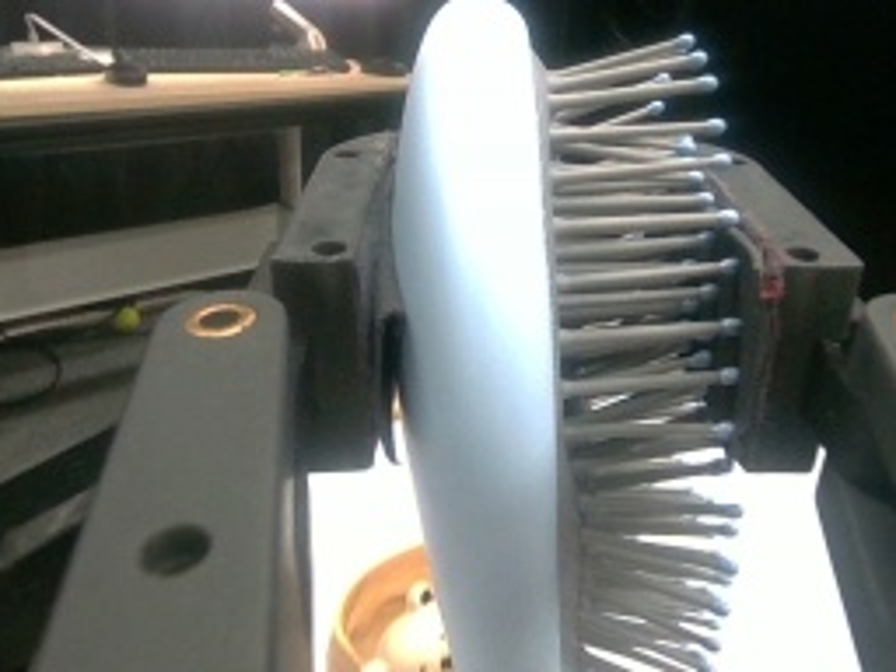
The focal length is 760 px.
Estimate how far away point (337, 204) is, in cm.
9.5
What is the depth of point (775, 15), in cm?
128.7
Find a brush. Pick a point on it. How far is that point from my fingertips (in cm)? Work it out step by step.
Where the fingertips would meet: at (528, 220), depth: about 10.8 cm
Brush: at (593, 264), depth: about 9.8 cm
Forward = object depth - fingertip depth = 9.8 - 10.8 = -1.0 cm
Right of the fingertips: about 0.8 cm
Down from the fingertips: about 0.6 cm
Total distance = sqrt(forward^2 + right^2 + down^2) = sqrt((-1.0)^2 + 0.8^2 + 0.6^2) = 1.4 cm
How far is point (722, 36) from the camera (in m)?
1.379
